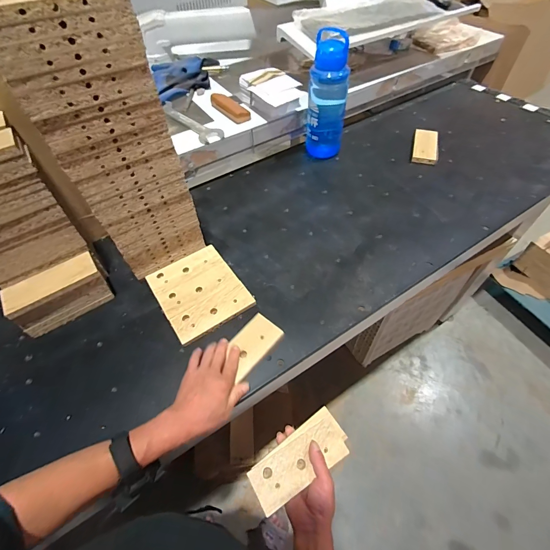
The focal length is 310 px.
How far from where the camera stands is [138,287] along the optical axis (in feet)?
2.193

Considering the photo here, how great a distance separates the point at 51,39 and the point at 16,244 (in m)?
0.348

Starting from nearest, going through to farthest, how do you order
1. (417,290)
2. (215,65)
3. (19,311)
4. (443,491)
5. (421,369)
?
(19,311) < (417,290) < (215,65) < (443,491) < (421,369)

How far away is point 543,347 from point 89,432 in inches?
72.84

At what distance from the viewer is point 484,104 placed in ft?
3.480

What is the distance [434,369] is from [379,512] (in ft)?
2.126

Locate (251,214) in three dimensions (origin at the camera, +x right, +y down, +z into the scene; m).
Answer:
(-0.061, -0.157, 0.797)

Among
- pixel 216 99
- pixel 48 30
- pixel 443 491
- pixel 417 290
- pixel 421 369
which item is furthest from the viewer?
pixel 421 369

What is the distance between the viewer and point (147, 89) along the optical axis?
0.437 meters

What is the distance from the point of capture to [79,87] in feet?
1.284

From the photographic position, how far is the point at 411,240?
2.399 feet

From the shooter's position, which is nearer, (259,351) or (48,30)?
(48,30)

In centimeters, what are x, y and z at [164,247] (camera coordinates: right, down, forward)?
(-23.5, -5.9, 65.4)

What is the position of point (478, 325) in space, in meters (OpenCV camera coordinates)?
(1.028, 0.254, 1.556)

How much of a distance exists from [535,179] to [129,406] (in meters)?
1.121

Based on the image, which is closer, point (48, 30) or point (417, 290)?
point (48, 30)

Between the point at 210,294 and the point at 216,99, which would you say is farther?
the point at 216,99

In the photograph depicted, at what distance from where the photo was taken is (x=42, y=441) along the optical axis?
0.502 metres

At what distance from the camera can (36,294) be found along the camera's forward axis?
1.872 ft

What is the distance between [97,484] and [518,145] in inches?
49.93

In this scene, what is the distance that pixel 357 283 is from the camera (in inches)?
26.15

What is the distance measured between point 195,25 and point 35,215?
3.086ft

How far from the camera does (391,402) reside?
135.1 cm
